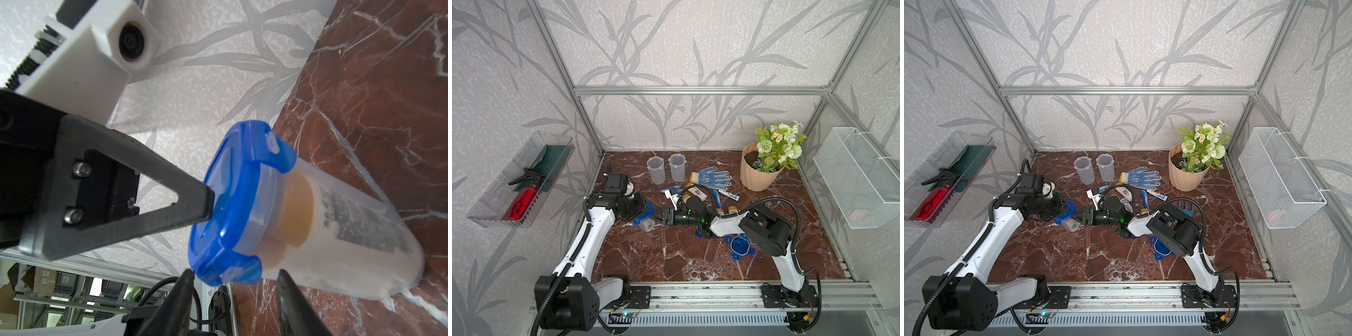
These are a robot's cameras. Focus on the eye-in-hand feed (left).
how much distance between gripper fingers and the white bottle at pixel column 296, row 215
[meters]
approximately 0.042m
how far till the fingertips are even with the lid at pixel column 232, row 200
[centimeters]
approximately 0.9cm
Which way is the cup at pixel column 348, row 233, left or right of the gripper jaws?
right
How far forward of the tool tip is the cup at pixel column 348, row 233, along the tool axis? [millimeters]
approximately 17mm
